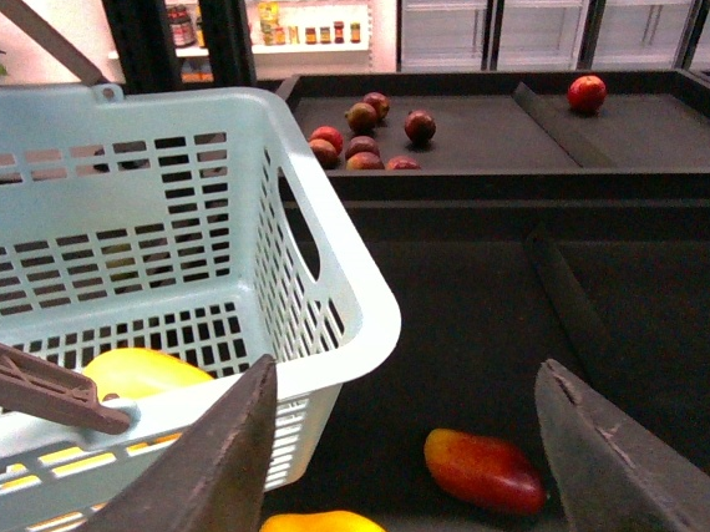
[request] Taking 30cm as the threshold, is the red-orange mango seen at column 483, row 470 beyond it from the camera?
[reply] yep
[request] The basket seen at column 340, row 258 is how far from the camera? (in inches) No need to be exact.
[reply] 10in
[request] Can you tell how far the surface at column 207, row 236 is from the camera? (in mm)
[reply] 457mm
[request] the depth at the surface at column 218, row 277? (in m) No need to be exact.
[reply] 0.49m
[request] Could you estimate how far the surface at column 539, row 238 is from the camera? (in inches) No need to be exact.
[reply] 35in
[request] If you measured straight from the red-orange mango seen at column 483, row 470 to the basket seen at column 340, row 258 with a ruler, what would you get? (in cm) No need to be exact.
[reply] 29cm
